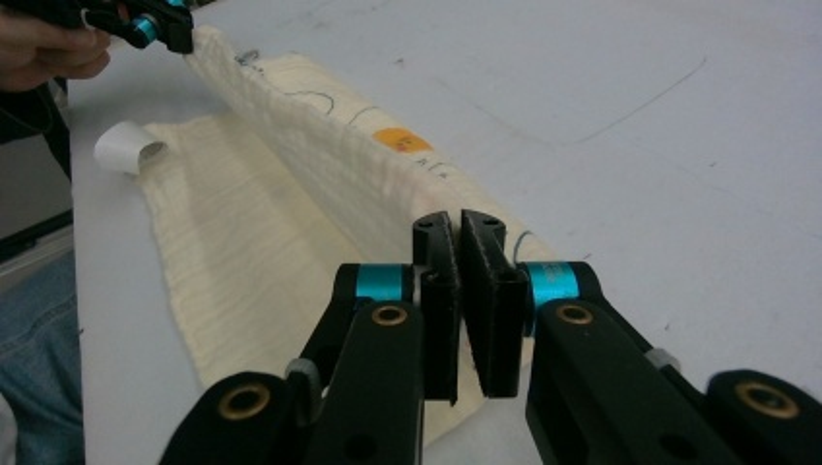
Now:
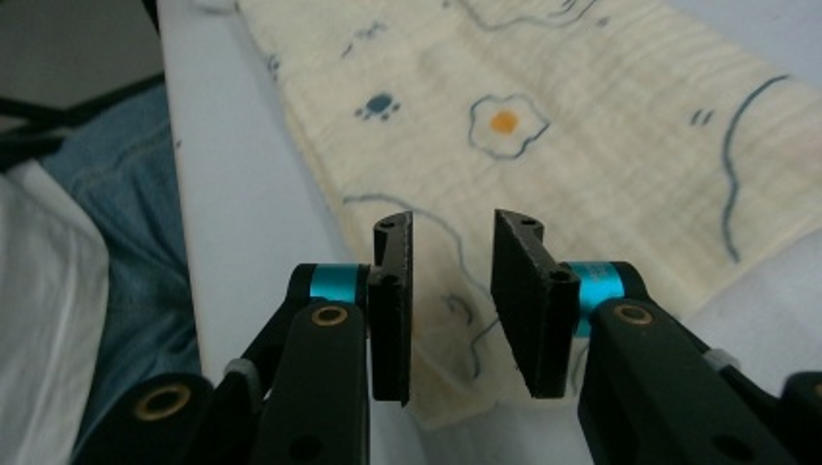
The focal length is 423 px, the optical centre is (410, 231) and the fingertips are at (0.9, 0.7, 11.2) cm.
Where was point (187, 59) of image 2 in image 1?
[94, 248]
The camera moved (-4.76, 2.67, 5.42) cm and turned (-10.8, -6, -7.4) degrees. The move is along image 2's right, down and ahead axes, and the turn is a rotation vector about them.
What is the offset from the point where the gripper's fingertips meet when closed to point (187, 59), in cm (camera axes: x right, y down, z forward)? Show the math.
In image 1: (94, 248)
Lens distortion: small
Without the rotation = (94, 248) rotated by (10.8, 6, 7.4) degrees = (159, 133)
Parallax in y = 133 - 59 = 74 px
Pixels from centre = 133 - 231 = -98 px
Depth = (focal length · move down - pixels from centre · move ahead) / parallax = (423 · 2.67 - (-98) · 5.42) / 74 = (1129.41 - (-531.16)) / 74 = 1660.57 / 74 = 22.4 cm
Right of the camera ≈ -12.0 cm
Down from the camera ≈ -9.3 cm
Offset = (right, down, depth) - fingertips = (-12.0, -9.3, 22.4) - (0.9, 0.7, 11.2) = (-12.9, -10.0, 11.2) cm
Would the fingertips close on that exact spot? no
